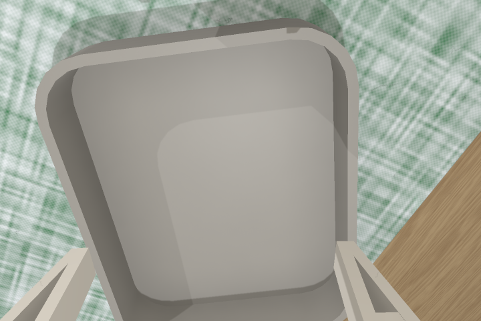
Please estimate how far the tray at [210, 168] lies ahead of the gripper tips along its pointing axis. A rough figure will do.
6 in or so.
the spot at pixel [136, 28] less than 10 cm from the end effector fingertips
No
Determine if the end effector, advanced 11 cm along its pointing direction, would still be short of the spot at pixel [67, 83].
Yes
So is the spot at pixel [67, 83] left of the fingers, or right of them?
I'm going with left.
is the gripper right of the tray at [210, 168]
Yes
